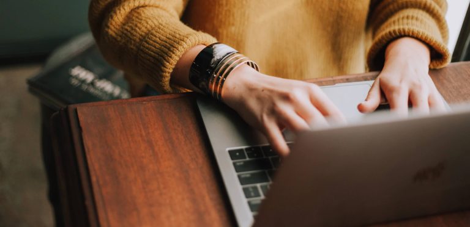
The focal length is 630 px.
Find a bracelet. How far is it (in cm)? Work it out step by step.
Pixel: (216, 68)
Endpoints: (193, 84), (238, 52)
Apparent size = √((238 − 193)² + (84 − 52)²) = 55 px
True size ≈ 6.8 cm
Distance = focal length × true size / apparent size = 630 × 6.8 / 55 = 77.9 cm
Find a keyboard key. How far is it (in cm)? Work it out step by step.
Pixel: (252, 165)
Endpoints: (234, 166), (270, 163)
Apparent size = √((270 − 234)² + (166 − 163)²) = 36 px
True size ≈ 4.0 cm
Distance = focal length × true size / apparent size = 630 × 4.0 / 36 = 70.0 cm
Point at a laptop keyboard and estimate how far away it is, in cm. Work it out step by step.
Pixel: (254, 171)
Endpoints: (254, 146), (256, 213)
Apparent size = √((256 − 254)² + (213 − 146)²) = 67 px
True size ≈ 7.3 cm
Distance = focal length × true size / apparent size = 630 × 7.3 / 67 = 68.6 cm
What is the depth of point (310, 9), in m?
0.974
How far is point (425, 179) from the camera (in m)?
0.627
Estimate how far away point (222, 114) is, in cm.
74.1
